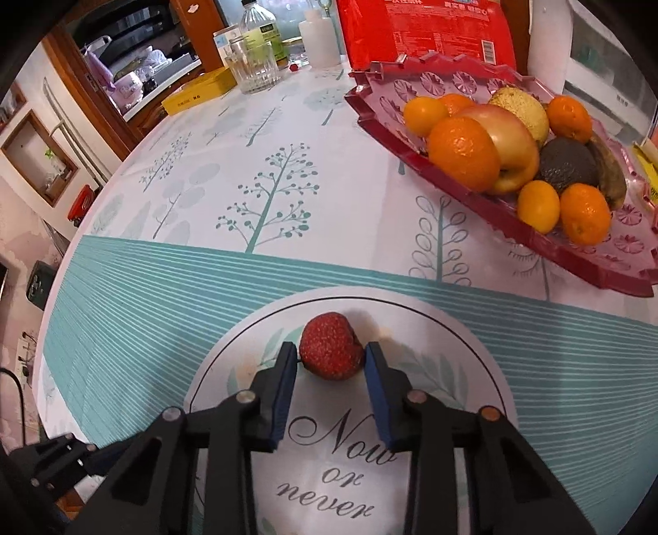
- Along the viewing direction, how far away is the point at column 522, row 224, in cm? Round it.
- 7cm
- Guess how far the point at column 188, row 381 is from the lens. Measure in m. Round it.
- 0.14m
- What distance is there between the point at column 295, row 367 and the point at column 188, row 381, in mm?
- 86mm
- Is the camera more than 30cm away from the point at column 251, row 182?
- no
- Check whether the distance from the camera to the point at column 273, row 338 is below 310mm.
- yes
